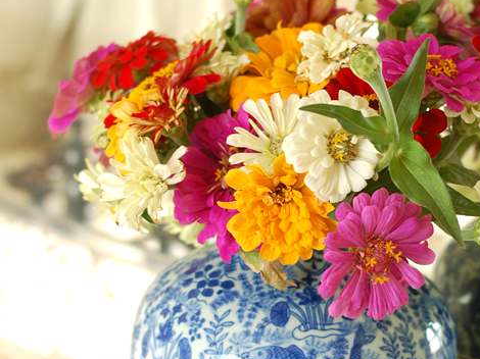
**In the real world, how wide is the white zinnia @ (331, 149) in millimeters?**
59 mm.

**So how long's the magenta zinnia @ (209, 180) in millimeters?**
85 mm.

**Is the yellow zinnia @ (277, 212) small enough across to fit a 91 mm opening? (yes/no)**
Yes.

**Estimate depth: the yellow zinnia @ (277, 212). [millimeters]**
639 mm.

